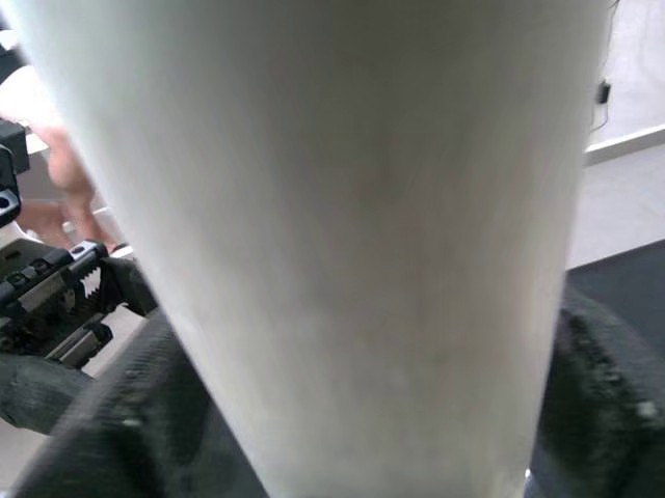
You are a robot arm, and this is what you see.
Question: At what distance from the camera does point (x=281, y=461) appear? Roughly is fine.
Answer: ~0.06 meters

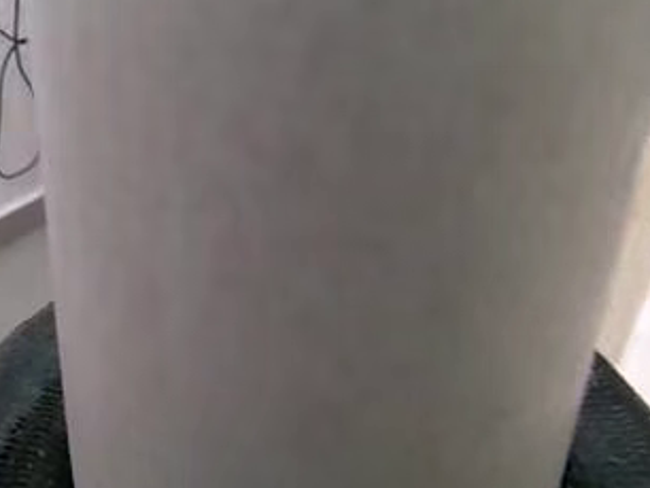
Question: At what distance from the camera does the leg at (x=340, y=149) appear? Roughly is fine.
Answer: ~0.05 meters

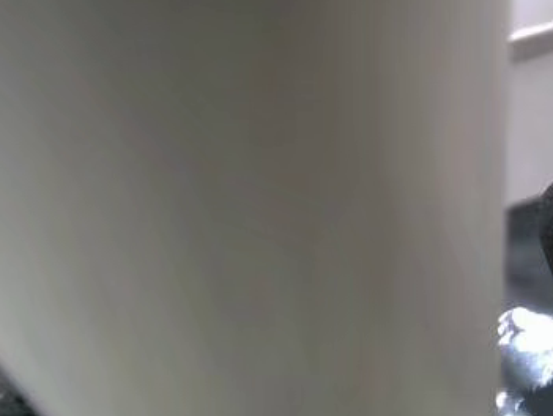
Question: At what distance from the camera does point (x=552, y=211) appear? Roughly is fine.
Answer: ~0.09 meters

